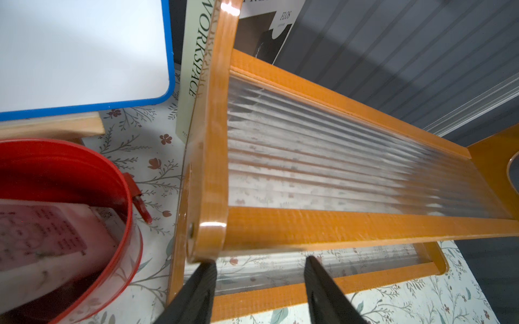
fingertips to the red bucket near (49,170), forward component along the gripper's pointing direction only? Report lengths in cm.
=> Close to 4.6 cm.
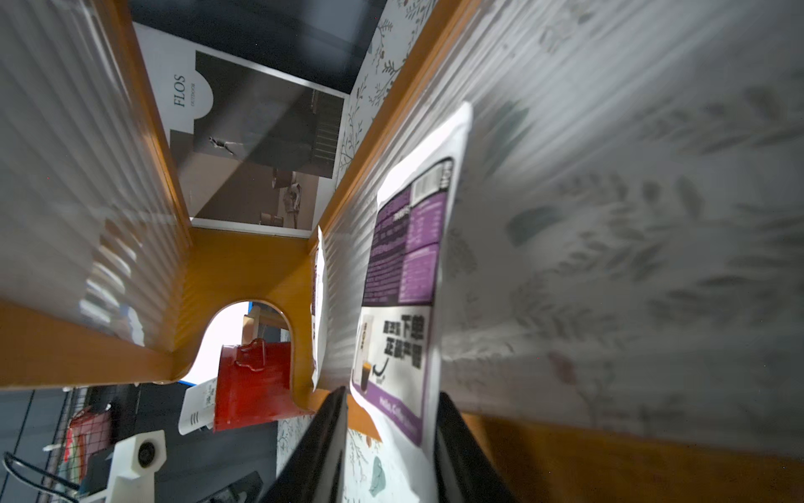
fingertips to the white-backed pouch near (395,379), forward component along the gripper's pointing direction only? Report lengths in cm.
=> Close to 1.4 cm.
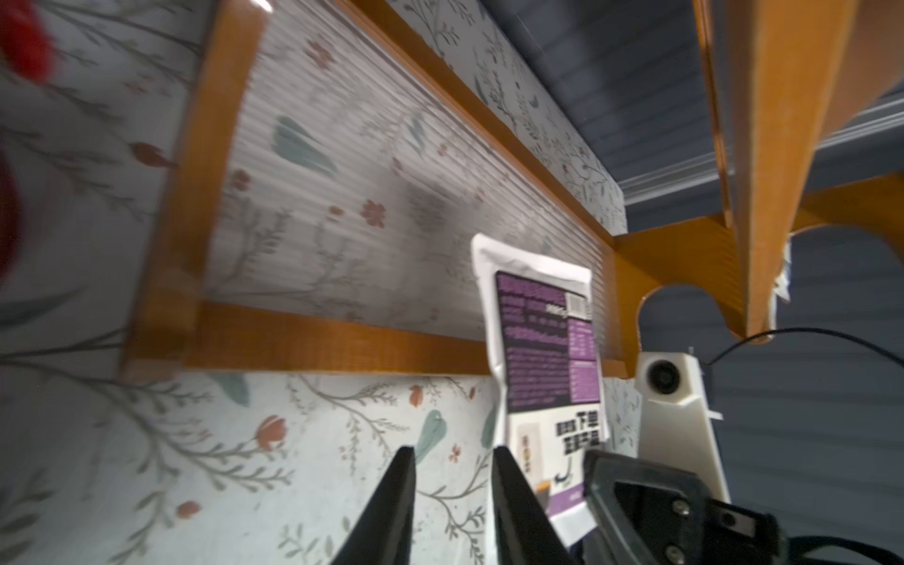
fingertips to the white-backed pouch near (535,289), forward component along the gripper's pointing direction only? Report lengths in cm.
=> Close to 7.1 cm.
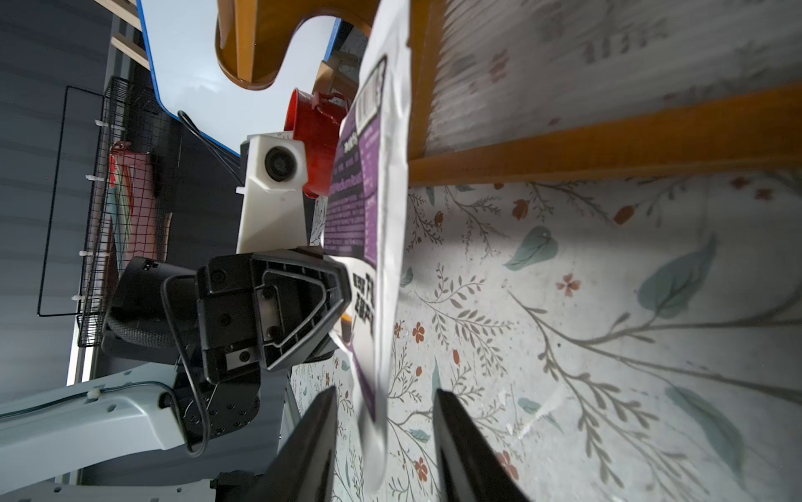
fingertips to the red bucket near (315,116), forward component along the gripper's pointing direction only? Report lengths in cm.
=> Close to 21.6 cm.
